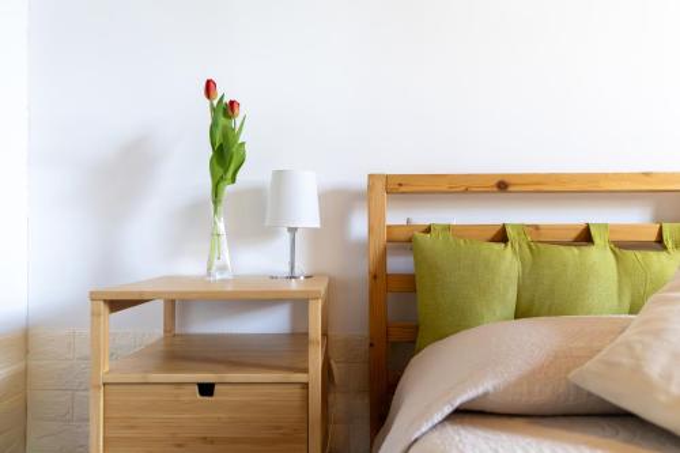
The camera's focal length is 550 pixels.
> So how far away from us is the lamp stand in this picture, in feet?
4.7ft.
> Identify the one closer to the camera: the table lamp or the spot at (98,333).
The spot at (98,333).
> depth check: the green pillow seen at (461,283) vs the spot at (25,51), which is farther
The spot at (25,51).
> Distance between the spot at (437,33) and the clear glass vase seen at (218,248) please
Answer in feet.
2.7ft.
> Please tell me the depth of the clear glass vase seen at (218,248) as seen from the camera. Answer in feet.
4.6ft.
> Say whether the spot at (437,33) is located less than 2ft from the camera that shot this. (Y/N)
N.
